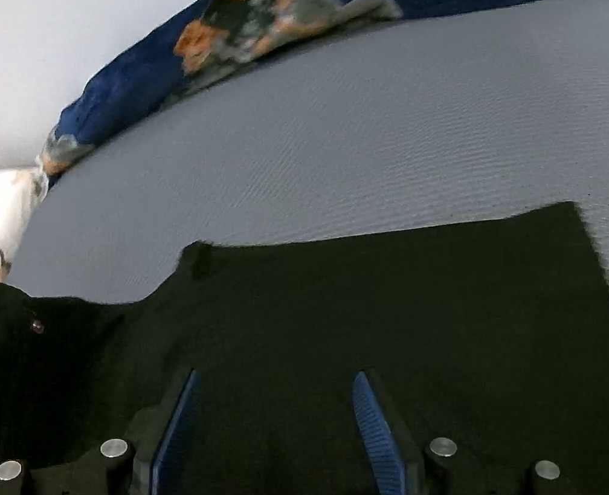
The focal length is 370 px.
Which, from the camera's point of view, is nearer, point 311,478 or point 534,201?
point 311,478

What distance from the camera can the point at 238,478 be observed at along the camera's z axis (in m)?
0.16

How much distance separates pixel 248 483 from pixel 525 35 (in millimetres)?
441

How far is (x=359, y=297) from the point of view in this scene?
0.680ft

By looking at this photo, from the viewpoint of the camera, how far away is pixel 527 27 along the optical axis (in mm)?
290

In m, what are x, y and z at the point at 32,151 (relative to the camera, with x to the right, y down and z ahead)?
(-0.617, -0.239, 0.671)

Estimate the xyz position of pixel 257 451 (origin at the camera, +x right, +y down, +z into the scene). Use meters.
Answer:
(-0.023, 0.105, 0.171)

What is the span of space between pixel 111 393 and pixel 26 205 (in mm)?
535

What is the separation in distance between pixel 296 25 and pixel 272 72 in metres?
0.07

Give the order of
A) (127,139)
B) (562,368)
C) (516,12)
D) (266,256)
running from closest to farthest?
(562,368) → (266,256) → (516,12) → (127,139)

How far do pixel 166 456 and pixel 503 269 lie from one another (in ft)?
0.59

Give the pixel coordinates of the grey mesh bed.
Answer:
(398,111)

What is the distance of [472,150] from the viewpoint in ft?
0.77

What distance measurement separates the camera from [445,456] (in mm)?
70

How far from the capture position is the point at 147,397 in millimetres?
218

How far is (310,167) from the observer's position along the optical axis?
0.945 ft

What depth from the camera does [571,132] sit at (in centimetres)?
20.6

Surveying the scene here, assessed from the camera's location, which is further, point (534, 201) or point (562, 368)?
point (534, 201)
